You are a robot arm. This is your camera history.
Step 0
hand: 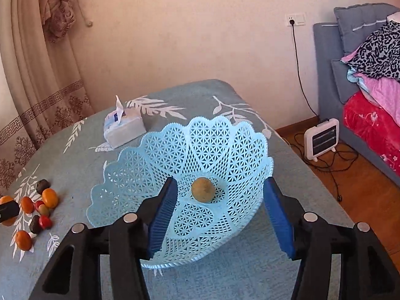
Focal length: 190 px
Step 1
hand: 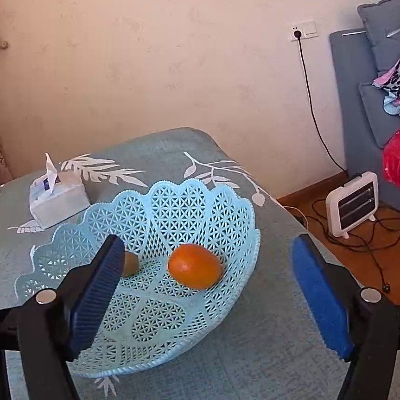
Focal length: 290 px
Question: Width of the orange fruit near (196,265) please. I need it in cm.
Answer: 4.2

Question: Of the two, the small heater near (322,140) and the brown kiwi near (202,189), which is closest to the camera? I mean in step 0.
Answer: brown kiwi

